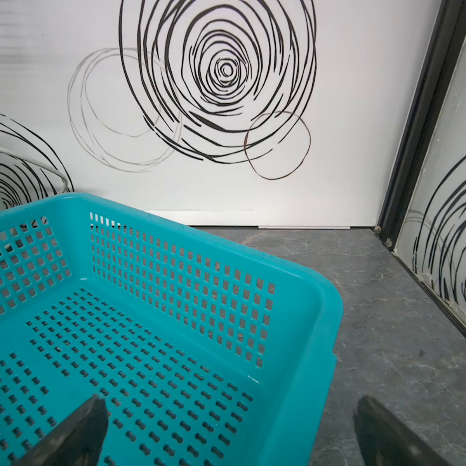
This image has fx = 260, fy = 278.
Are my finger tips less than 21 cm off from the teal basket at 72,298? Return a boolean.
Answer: False
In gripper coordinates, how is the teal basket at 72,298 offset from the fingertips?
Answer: Left by 20.1 cm, down by 12.6 cm, forward by 19.2 cm
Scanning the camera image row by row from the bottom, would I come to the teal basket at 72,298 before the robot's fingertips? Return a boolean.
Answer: False
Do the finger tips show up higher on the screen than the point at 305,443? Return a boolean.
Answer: True
